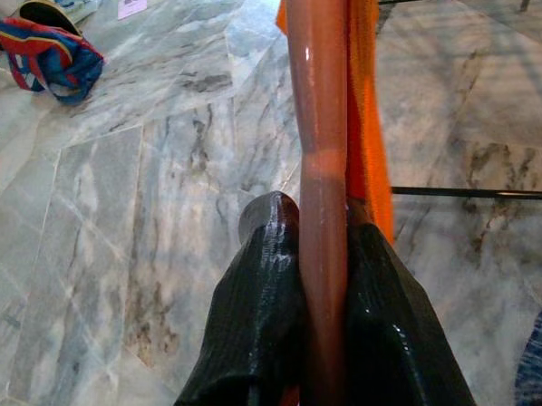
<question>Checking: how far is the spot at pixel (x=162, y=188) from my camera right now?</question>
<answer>About 0.992 m</answer>
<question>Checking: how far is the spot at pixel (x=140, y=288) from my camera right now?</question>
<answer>About 0.885 m</answer>
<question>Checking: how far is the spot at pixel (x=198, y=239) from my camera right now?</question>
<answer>About 0.897 m</answer>
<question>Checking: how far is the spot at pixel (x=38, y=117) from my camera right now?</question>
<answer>About 1.272 m</answer>
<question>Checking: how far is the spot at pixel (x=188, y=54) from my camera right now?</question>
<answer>About 1.195 m</answer>
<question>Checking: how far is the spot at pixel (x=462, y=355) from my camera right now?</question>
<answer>About 0.654 m</answer>
